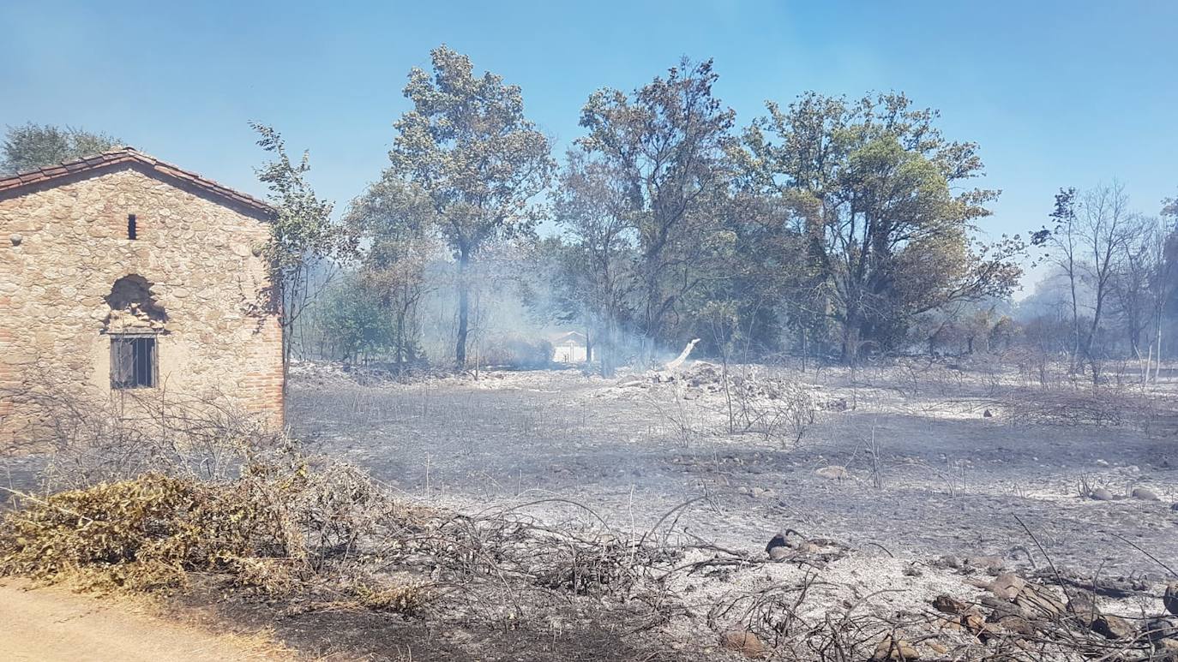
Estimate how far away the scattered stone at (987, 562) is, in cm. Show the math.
Opposite edges: (964, 561), (1004, 563)
Real size: about 35.7 cm
Size in pixels = sqrt((1004 - 964)^2 + (563 - 561)^2) = 40 px
Focal length: about 740 px
Depth = focal length * real size / size in pixels = 740 * 35.7 / 40 = 660.5 cm
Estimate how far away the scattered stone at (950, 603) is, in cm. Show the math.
Opposite edges: (934, 599), (965, 611)
Real size: about 24.2 cm
Size in pixels = sqrt((965 - 934)^2 + (611 - 599)^2) = 33 px
Depth = focal length * real size / size in pixels = 740 * 24.2 / 33 = 542.7 cm
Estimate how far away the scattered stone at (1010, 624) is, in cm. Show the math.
Opposite edges: (990, 616), (1034, 629)
Real size: about 30.5 cm
Size in pixels = sqrt((1034 - 990)^2 + (629 - 616)^2) = 46 px
Depth = focal length * real size / size in pixels = 740 * 30.5 / 46 = 490.7 cm
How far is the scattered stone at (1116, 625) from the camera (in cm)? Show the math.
Opposite edges: (1091, 623), (1135, 631)
Real size: about 28.7 cm
Size in pixels = sqrt((1135 - 1091)^2 + (631 - 623)^2) = 45 px
Depth = focal length * real size / size in pixels = 740 * 28.7 / 45 = 472.0 cm
